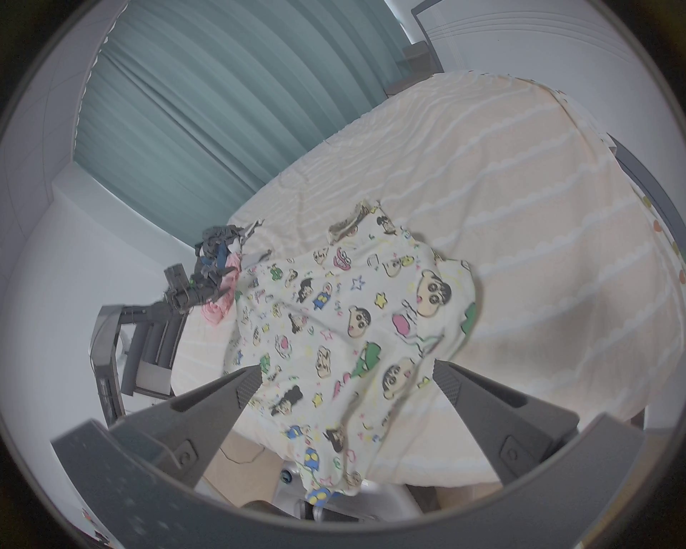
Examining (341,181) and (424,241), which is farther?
(341,181)

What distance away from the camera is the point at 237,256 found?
28.05 inches

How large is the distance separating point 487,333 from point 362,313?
17.1cm

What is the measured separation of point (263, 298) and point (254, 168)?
1.50 meters

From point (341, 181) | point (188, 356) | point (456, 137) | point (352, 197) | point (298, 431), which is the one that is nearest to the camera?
point (298, 431)

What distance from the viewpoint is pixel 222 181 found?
4.783 feet

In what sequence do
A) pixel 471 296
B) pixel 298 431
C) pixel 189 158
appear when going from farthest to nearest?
1. pixel 189 158
2. pixel 298 431
3. pixel 471 296

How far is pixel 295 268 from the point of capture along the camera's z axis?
1.465 feet

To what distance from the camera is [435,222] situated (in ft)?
0.96

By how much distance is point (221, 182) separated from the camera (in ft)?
4.83

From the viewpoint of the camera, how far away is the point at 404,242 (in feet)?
0.89

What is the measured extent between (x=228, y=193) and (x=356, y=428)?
205.9 centimetres

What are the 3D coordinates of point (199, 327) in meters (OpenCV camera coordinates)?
(-0.698, 0.255, 0.748)

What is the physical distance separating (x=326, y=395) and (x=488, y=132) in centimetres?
53.5

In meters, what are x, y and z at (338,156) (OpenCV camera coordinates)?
(-0.018, -0.515, 0.721)

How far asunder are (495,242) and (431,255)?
0.10 meters

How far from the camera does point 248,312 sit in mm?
485

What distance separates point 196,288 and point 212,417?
1.761ft

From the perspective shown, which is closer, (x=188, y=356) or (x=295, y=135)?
(x=188, y=356)

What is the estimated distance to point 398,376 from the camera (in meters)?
0.20

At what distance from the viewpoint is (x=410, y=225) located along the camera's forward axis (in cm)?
32.4

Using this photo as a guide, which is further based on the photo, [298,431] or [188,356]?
[188,356]

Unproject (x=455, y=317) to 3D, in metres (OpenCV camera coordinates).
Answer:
(0.123, 0.046, 0.180)
